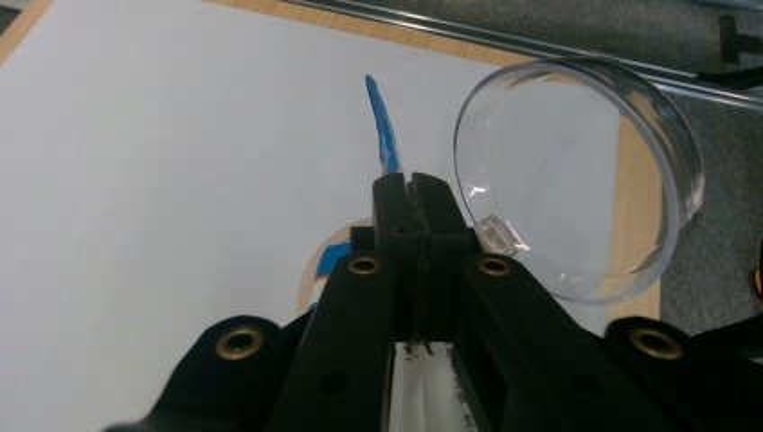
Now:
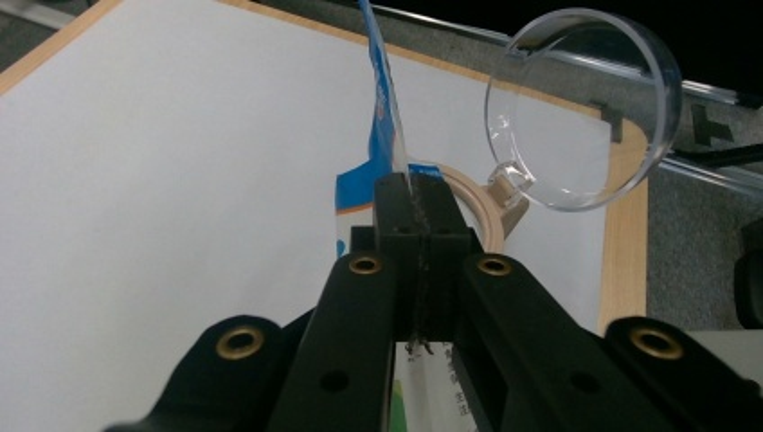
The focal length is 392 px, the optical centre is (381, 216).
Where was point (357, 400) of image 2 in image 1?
on the gripper
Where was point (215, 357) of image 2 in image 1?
on the gripper
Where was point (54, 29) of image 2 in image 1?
[17, 11]
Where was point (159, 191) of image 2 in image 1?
[126, 234]
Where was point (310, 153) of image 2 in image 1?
[284, 170]
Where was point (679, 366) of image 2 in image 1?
on the gripper
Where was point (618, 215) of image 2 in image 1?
[632, 204]
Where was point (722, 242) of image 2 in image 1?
[748, 171]
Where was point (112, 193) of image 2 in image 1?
[76, 242]
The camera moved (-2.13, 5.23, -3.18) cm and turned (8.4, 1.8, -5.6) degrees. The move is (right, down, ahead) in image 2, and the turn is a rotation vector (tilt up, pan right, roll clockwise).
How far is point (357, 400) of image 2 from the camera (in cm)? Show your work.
Same point in image 1: it moves with the camera, so can't triangulate
Estimated depth: about 4.9 cm
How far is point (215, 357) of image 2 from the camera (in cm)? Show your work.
Same point in image 1: it moves with the camera, so can't triangulate
Estimated depth: about 5.9 cm
